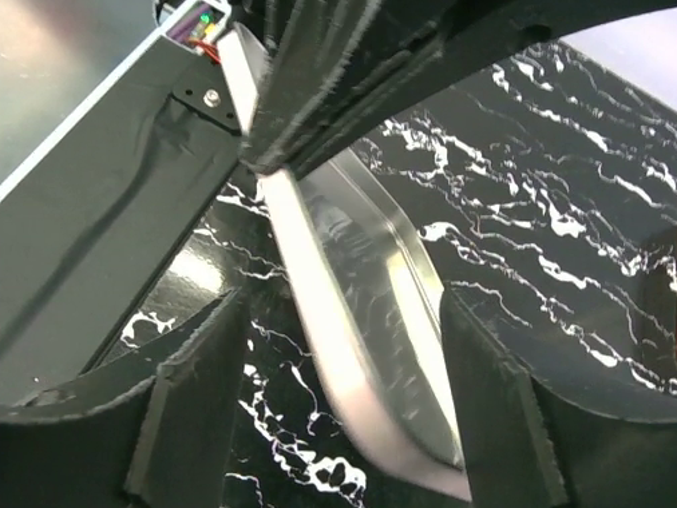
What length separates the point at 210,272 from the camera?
1.322 ft

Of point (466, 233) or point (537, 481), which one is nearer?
point (537, 481)

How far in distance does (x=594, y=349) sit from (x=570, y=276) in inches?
2.73

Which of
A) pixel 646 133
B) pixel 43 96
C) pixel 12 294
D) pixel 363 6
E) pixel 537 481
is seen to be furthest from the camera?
pixel 646 133

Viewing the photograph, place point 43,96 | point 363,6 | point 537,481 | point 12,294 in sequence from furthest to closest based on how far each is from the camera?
point 43,96 → point 12,294 → point 363,6 → point 537,481

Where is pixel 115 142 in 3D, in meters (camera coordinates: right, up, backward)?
(-0.178, 0.089, -0.416)

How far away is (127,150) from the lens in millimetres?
416

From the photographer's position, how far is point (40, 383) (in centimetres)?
34.6

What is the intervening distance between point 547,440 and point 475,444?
0.134 feet

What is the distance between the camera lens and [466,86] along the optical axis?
537 millimetres

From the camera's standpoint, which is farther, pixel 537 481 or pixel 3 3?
pixel 3 3

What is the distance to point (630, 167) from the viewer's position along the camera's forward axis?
0.557 metres

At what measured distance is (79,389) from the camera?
0.082 m

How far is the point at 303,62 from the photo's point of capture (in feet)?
0.424

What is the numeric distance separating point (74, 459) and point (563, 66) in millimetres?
650

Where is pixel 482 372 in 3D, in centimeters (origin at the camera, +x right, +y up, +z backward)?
(2.8, -2.3, -10.0)

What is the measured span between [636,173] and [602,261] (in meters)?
0.128

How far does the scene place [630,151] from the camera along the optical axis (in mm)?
566

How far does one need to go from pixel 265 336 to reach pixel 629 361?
328 millimetres

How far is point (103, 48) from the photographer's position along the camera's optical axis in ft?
1.461

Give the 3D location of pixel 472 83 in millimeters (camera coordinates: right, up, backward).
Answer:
(142, 180, -541)

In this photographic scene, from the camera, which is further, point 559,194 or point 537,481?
point 559,194

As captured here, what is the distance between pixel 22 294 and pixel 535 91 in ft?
1.701
